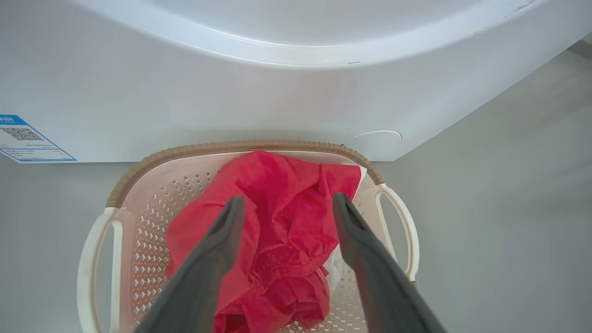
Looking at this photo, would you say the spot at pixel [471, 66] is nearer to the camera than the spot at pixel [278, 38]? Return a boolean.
false
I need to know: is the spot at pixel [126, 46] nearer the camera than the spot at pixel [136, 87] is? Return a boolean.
true
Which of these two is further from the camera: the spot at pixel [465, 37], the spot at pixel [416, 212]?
the spot at pixel [416, 212]
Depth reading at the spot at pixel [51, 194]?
0.274 meters
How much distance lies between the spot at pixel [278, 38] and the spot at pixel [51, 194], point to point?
0.343 meters
